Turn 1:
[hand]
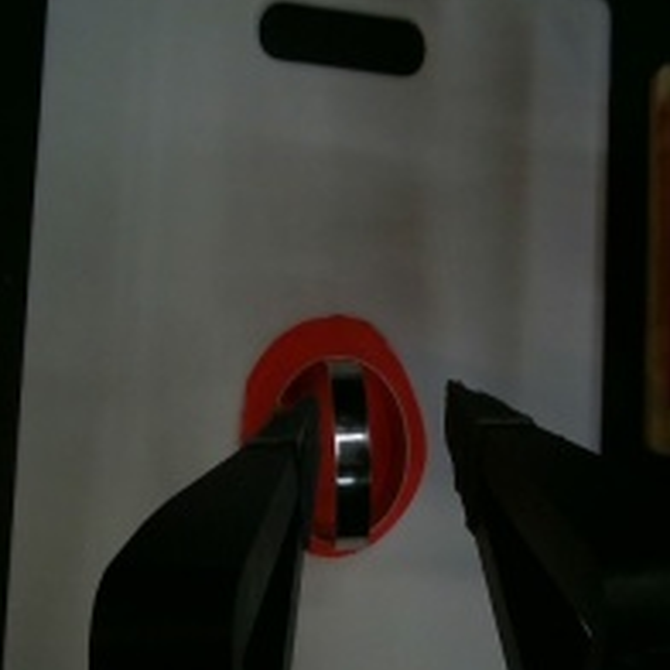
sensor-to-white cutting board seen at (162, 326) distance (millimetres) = 251
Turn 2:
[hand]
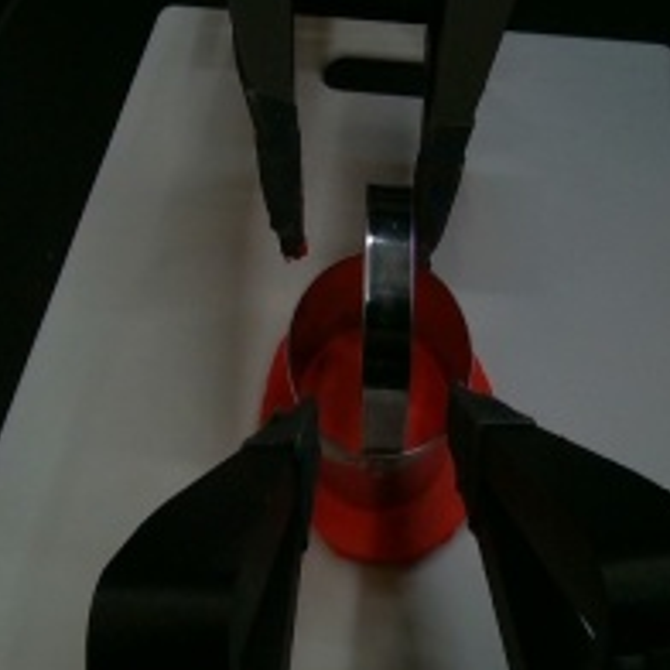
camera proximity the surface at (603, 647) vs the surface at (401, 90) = surface at (603, 647)
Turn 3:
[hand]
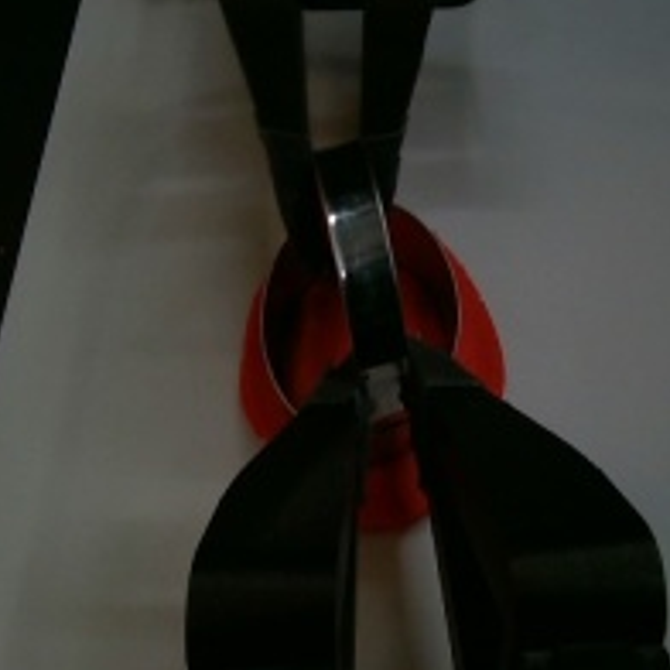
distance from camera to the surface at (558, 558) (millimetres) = 71
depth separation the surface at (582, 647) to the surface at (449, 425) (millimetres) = 34
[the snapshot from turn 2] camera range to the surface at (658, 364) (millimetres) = 205
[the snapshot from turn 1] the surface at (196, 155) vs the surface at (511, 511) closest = surface at (511, 511)
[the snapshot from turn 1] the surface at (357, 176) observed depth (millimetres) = 259
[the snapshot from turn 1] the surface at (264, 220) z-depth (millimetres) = 255
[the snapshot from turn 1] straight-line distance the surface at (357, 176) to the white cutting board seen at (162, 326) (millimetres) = 106
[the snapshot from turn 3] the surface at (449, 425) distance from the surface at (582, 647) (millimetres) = 40
